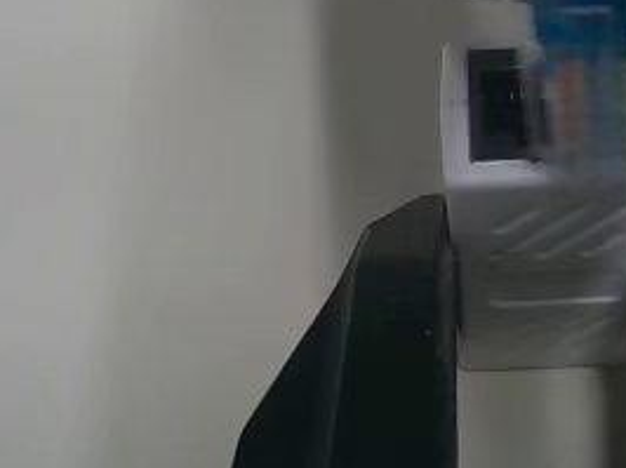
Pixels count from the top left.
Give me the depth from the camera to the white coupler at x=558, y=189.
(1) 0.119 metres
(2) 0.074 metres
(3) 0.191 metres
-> 2
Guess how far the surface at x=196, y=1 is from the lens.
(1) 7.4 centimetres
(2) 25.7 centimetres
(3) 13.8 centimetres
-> 3
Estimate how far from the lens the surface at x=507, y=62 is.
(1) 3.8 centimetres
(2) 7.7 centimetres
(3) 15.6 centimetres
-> 2
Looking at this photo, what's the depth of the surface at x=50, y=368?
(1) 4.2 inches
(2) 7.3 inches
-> 1
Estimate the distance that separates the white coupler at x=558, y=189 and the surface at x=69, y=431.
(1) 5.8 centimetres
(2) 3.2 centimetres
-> 1
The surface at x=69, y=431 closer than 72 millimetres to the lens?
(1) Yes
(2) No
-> 2
